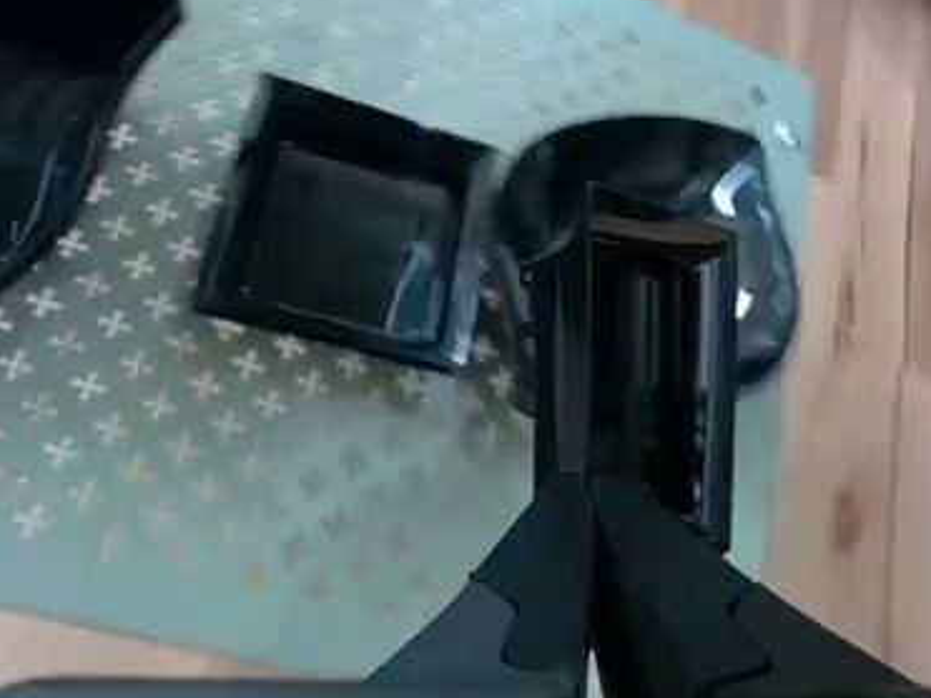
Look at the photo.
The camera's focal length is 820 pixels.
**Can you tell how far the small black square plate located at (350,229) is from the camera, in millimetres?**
208 millimetres

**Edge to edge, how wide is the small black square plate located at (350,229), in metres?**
0.064 metres

